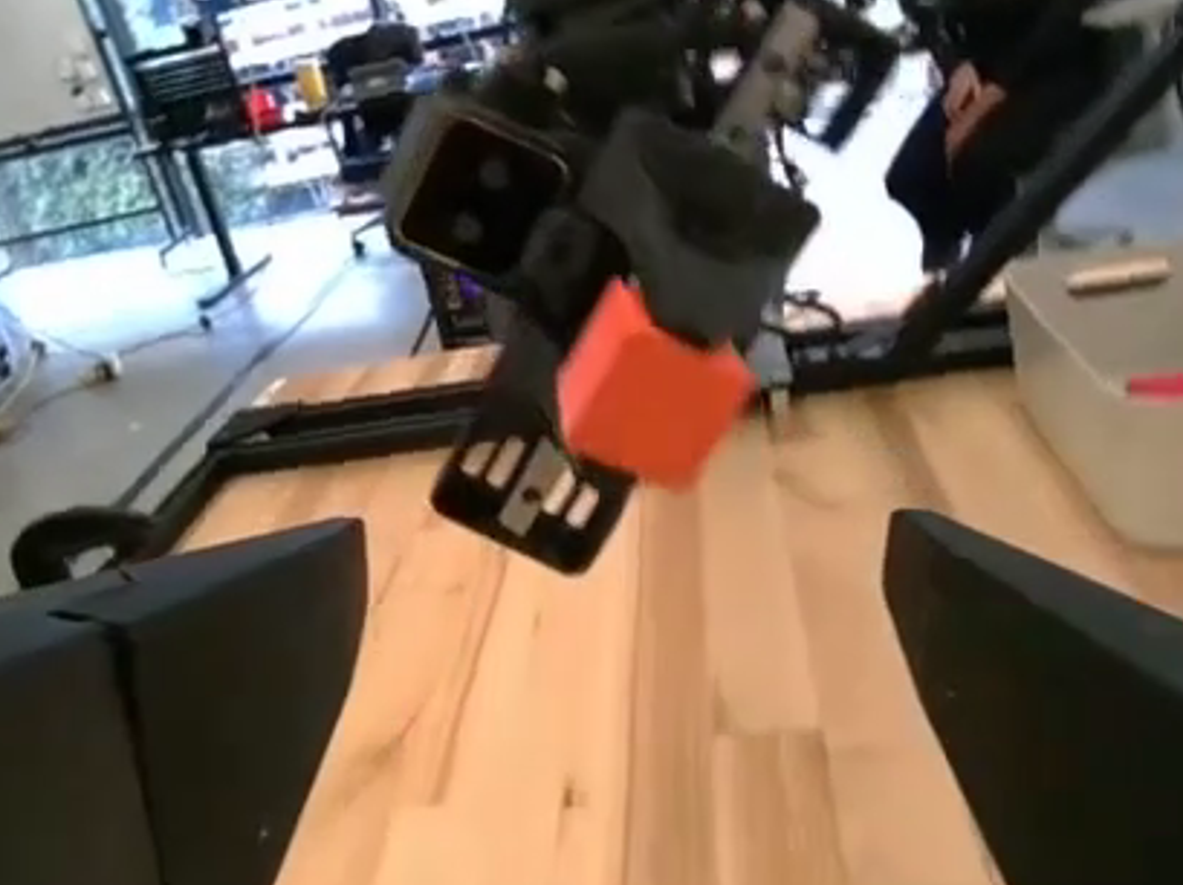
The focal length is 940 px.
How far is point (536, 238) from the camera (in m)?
0.273
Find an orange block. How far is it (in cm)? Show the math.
Pixel: (655, 394)
Opposite edges: (610, 463), (679, 342)
Size in the image = sqrt((679 - 610)^2 + (463 - 342)^2) = 139 px
Real size ≈ 3.1 cm
Depth = focal length * real size / size in the image = 940 * 3.1 / 139 = 21.0 cm
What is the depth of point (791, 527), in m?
0.515
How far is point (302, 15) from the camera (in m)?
4.208
